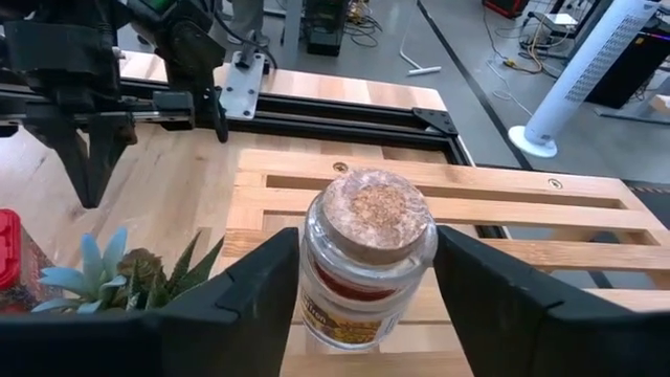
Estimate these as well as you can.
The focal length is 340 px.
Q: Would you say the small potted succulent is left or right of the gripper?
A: left
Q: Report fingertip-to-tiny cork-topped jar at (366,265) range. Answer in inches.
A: approximately 1.1 in
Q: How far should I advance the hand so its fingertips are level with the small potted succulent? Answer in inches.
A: approximately 2.6 in
